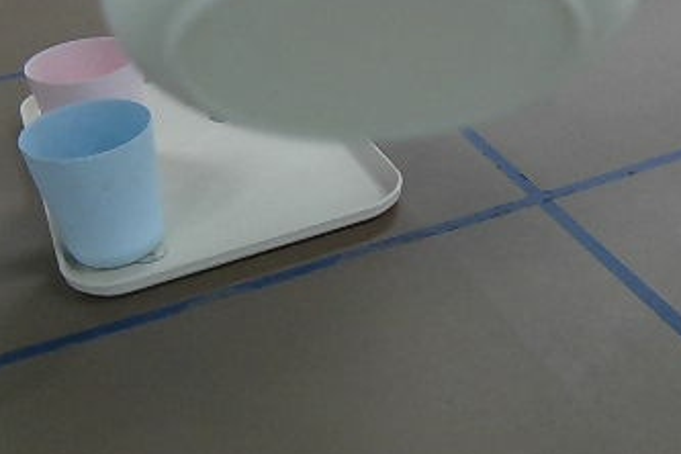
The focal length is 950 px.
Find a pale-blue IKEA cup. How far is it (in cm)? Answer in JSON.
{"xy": [115, 183], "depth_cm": 55.0}
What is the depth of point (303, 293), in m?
0.55
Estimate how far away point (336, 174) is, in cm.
65.6
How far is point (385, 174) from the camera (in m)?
0.65
